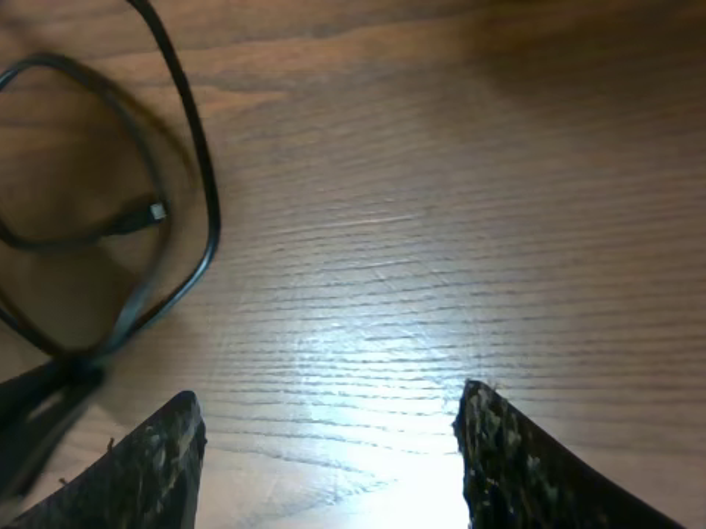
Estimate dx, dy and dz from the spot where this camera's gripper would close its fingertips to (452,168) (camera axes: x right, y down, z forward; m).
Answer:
(0.046, -0.073, 0.097)

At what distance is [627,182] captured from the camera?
0.591 ft

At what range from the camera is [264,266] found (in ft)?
0.720

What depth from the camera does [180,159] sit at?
217 mm

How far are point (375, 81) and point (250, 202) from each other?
7.5 cm

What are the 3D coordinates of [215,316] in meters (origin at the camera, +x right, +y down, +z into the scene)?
(-0.068, 0.026, 0.231)

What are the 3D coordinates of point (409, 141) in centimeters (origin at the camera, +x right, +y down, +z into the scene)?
(2.2, -4.9, 19.3)

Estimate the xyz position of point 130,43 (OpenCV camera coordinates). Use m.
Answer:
(-0.102, -0.101, 0.209)

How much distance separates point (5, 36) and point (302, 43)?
156 millimetres

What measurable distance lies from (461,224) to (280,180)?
0.079 m

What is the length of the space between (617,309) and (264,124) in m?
0.161

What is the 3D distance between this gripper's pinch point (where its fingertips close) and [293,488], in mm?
171

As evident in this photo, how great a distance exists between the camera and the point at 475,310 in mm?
203

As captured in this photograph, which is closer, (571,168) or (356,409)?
(571,168)

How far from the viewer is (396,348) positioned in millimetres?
214

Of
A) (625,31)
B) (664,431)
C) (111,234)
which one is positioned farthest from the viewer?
(111,234)

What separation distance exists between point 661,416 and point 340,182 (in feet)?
0.520

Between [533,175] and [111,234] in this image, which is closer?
[533,175]

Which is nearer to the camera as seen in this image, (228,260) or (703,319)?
(703,319)

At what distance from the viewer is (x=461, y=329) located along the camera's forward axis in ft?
0.675

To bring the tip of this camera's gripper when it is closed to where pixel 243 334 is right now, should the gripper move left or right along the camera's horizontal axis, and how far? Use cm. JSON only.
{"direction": "left", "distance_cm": 4.7}

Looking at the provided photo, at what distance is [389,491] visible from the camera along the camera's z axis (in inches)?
9.10

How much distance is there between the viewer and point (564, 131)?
0.181 metres

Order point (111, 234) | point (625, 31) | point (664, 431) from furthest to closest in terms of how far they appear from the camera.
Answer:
point (111, 234) > point (664, 431) > point (625, 31)

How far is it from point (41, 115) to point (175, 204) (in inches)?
3.38

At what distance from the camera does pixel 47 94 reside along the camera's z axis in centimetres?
22.4

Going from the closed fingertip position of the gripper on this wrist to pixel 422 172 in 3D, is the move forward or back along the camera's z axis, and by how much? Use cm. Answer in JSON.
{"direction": "forward", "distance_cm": 10.0}
